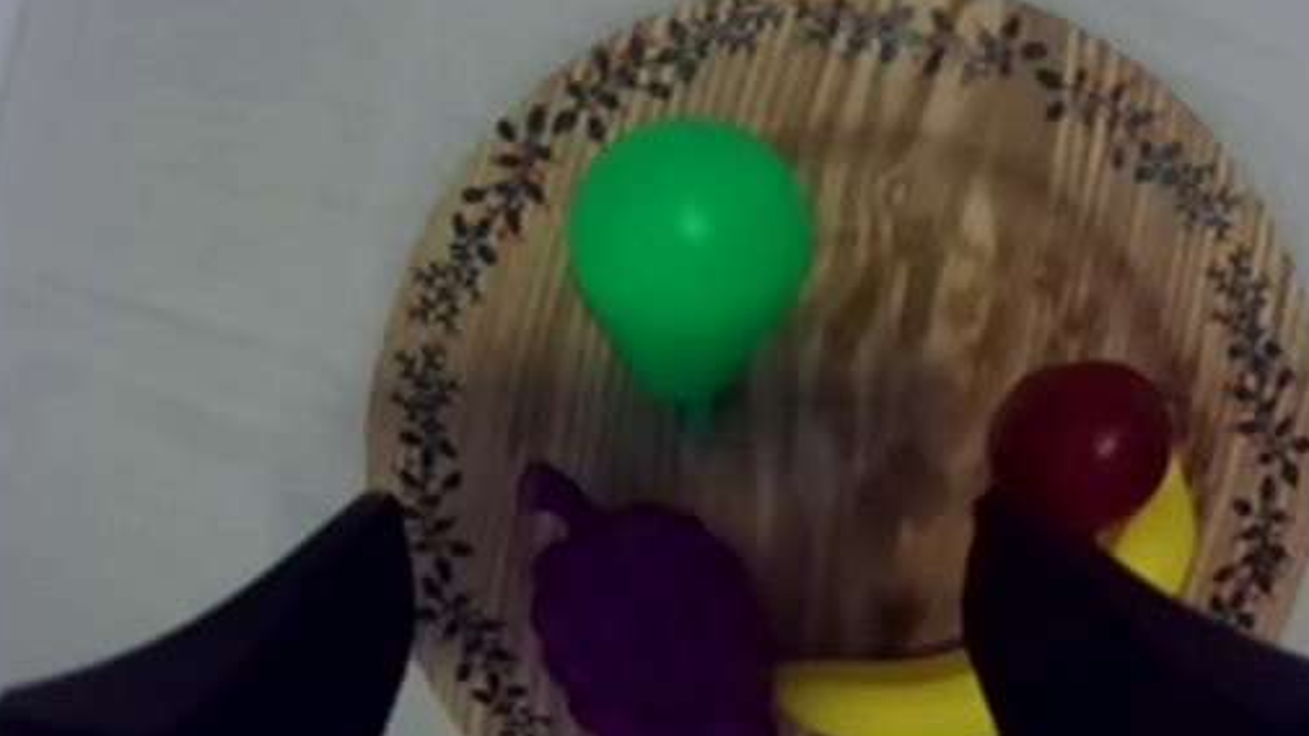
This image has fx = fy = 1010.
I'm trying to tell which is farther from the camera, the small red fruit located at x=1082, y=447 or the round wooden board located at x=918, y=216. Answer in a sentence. It's the round wooden board.
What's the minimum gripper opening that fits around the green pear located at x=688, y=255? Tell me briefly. Probably around 7.1 centimetres.
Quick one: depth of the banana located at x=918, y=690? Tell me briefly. Somewhere near 30.0 centimetres.
